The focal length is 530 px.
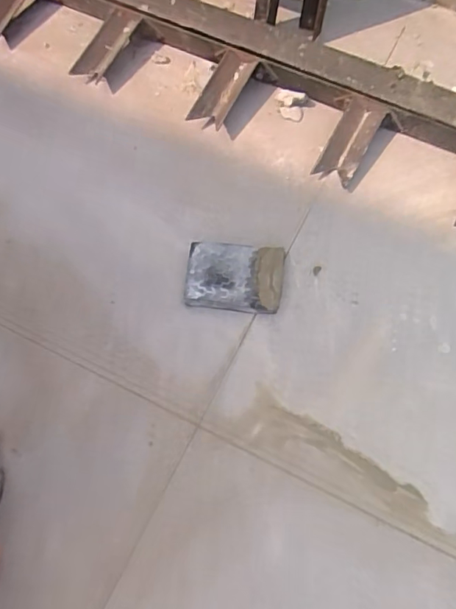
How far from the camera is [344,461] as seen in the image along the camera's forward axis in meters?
0.423

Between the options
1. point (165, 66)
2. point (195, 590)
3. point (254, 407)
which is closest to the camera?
point (195, 590)

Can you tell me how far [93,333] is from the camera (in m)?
0.469

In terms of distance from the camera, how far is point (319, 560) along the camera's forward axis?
39.3 centimetres

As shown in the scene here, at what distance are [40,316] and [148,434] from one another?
5.76 inches

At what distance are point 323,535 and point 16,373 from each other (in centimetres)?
27.9

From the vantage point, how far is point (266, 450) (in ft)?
1.399

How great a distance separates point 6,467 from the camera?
0.420m

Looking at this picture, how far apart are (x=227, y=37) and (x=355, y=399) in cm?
41.1

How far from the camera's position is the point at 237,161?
0.551 m

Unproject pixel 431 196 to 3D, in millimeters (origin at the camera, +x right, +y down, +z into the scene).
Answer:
(207, -109, 530)

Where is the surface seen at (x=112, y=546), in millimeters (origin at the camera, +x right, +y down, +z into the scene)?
(-85, 178, 401)

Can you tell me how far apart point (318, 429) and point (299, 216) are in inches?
8.22

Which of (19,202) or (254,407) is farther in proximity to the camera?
(19,202)

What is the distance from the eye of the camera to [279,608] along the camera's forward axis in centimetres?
38.1

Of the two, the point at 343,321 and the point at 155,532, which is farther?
the point at 343,321

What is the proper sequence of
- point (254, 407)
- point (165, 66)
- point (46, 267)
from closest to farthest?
point (254, 407), point (46, 267), point (165, 66)

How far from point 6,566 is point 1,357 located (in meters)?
0.161

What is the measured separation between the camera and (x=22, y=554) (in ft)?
1.304

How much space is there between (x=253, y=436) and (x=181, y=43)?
44.5cm

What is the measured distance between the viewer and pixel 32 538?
40.2 cm

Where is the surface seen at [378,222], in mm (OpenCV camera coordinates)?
(149, -82, 517)

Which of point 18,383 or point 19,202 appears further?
point 19,202
